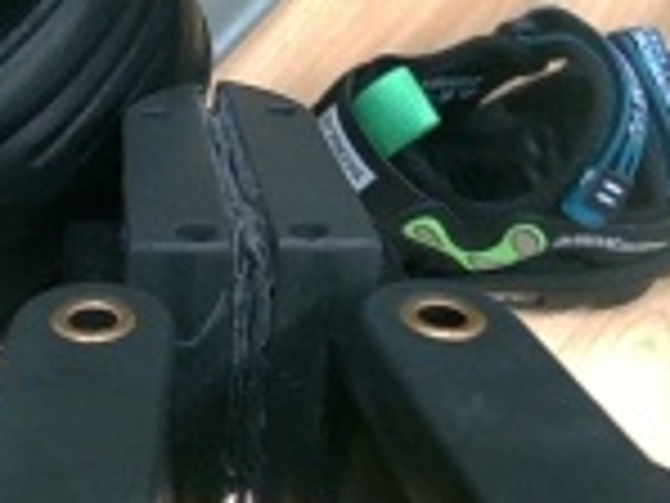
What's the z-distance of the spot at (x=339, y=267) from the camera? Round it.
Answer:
9 centimeters.
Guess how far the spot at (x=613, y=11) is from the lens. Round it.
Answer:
43 centimeters.
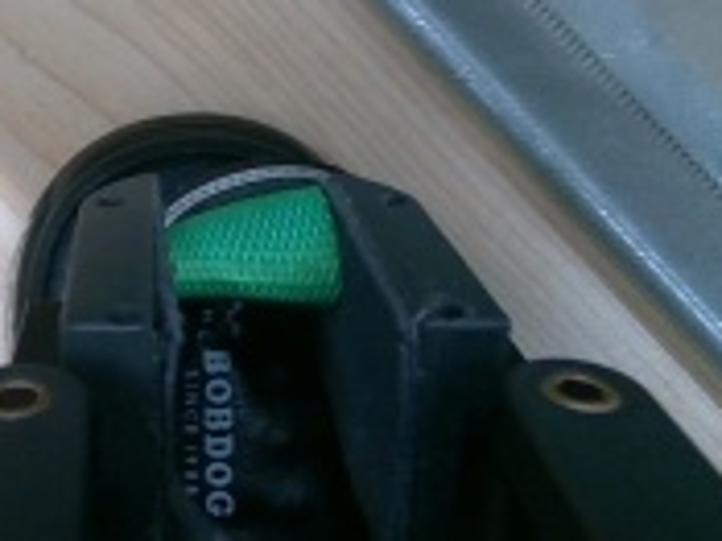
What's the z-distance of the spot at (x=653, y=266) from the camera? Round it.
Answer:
20 centimeters.
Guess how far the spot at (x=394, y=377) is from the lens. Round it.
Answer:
8 centimeters.
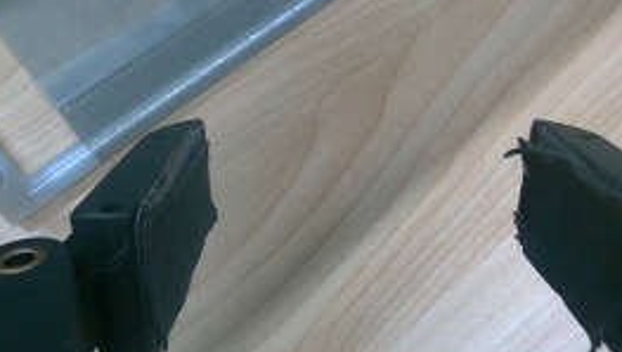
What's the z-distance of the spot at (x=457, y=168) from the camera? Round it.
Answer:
20 centimeters.
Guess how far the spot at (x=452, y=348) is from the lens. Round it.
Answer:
17 centimeters.
